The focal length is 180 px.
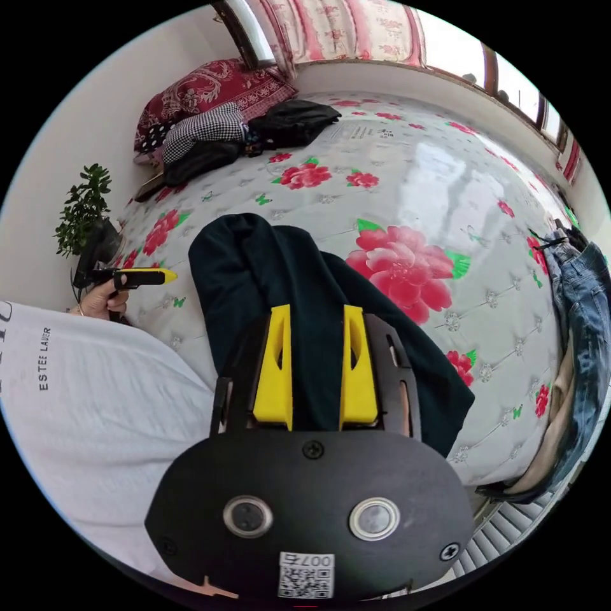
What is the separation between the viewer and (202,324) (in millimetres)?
373

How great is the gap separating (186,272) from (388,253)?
1.705 ft

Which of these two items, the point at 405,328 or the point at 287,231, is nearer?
the point at 405,328

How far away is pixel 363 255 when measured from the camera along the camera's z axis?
0.343 meters

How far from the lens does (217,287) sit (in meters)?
0.377

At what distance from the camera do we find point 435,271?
30.3cm

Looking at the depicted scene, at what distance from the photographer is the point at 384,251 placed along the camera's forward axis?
337 mm

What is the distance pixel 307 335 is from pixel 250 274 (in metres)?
0.183

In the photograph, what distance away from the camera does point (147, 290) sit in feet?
1.504

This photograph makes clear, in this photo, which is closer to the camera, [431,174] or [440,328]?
[440,328]

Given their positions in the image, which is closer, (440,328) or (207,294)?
(440,328)

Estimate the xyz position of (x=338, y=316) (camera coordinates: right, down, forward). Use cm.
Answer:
(5.6, 0.7, 30.4)

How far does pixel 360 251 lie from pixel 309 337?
20.4cm

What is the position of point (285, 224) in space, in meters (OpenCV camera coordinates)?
(-0.051, -0.216, 0.410)

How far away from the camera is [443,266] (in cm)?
30.2

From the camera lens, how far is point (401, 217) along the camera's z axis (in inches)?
14.05

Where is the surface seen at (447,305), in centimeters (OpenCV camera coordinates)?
(27.0, -1.4, 27.9)

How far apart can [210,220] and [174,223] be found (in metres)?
0.226

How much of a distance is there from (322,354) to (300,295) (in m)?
0.112

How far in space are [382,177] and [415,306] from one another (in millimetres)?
404

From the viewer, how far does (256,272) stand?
361mm
